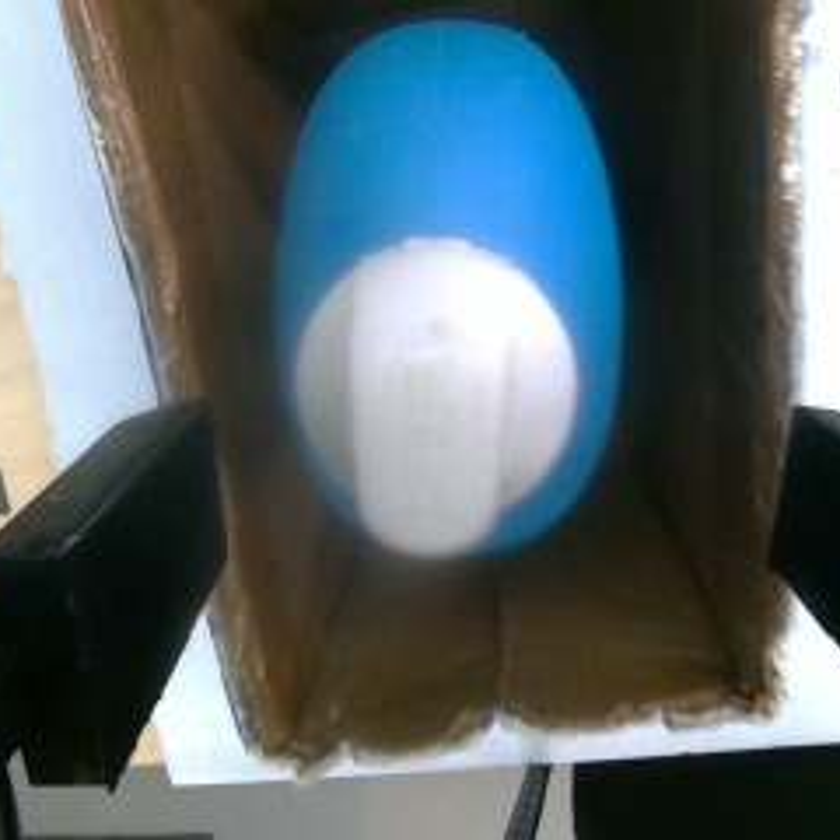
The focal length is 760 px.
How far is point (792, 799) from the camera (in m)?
0.44
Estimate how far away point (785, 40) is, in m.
0.10
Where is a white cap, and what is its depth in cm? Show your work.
Pixel: (442, 299)
Endpoints: (333, 289), (531, 487)
Span in pixels = √((531 - 333)² + (487 - 289)²) = 280 px
Physical span ≈ 3.1 cm
Distance = focal length × physical span / span in pixels = 760 × 3.1 / 280 = 8.4 cm
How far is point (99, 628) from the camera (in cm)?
7.2
